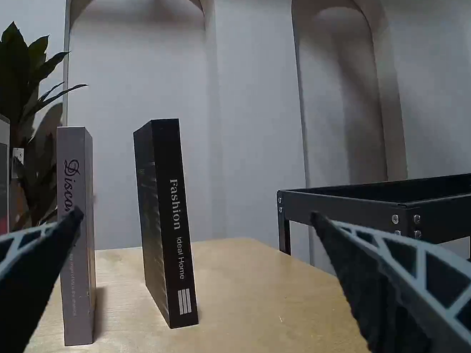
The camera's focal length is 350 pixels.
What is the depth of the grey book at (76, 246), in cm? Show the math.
Physical size ≈ 23.8 cm
Edge pixels: (73, 127), (79, 344)
Size in pixels = sqrt((79 - 73)^2 + (344 - 127)^2) = 217 px
Depth = focal length * physical size / size in pixels = 350 * 23.8 / 217 = 38.4 cm
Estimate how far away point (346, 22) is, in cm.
242.3
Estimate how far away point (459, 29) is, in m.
2.511
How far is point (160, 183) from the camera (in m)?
0.409
